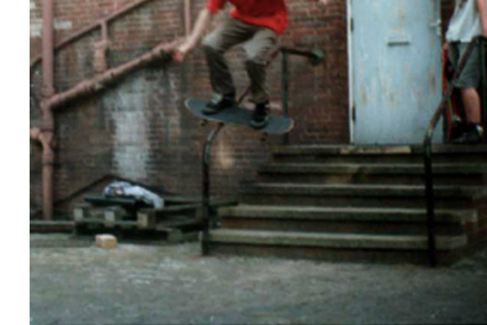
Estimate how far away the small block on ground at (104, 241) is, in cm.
606.6
